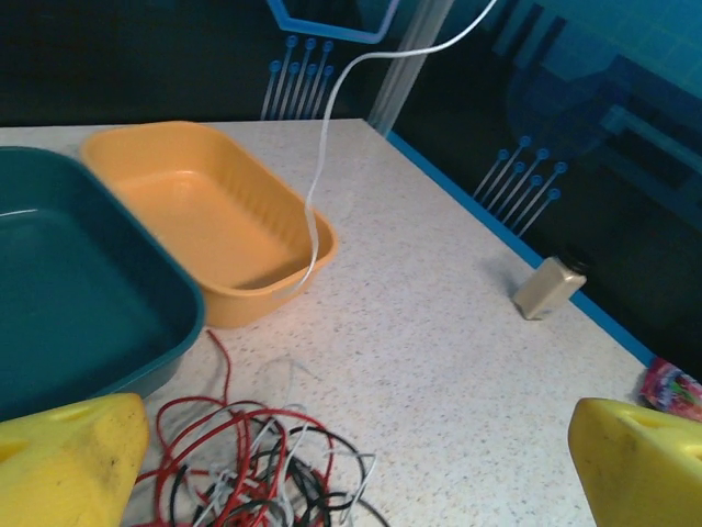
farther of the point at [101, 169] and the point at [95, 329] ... point at [101, 169]
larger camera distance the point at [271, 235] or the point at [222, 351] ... point at [271, 235]
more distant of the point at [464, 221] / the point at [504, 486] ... point at [464, 221]
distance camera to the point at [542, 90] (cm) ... 66.8
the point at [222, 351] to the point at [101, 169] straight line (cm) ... 21.8
